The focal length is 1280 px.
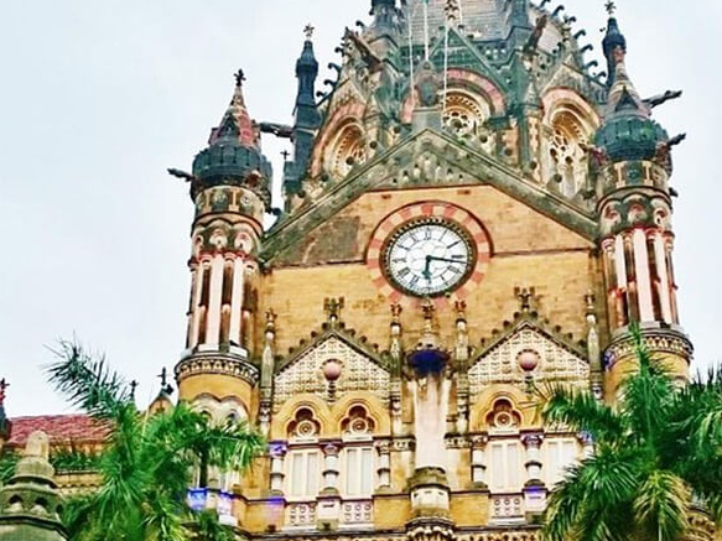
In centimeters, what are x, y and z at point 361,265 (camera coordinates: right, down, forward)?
(1, -14, 3624)

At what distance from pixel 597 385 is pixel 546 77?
24297mm

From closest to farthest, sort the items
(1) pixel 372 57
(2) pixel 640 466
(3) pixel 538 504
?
(2) pixel 640 466 → (3) pixel 538 504 → (1) pixel 372 57

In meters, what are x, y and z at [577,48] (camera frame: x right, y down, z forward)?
(9.62, -9.82, 56.65)

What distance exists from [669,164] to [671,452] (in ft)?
44.1

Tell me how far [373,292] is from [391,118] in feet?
47.0

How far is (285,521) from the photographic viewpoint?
103ft

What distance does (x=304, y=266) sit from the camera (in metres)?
36.6

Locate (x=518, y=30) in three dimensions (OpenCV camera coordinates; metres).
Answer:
(7.09, -10.79, 57.60)

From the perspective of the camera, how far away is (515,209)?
36699 millimetres

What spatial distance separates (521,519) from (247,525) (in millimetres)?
6723

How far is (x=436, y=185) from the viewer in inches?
1472

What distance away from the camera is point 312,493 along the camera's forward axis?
3231 cm

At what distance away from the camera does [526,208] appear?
36.7 metres

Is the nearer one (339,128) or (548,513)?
(548,513)

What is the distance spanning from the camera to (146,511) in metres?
23.7

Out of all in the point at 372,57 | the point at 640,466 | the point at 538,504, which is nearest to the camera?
the point at 640,466

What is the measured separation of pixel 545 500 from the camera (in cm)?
3043

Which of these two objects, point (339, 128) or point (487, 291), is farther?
point (339, 128)

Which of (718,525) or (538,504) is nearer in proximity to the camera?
(718,525)

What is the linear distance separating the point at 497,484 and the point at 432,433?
83.0 inches

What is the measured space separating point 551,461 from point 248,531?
304 inches

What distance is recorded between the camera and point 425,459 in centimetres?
3178
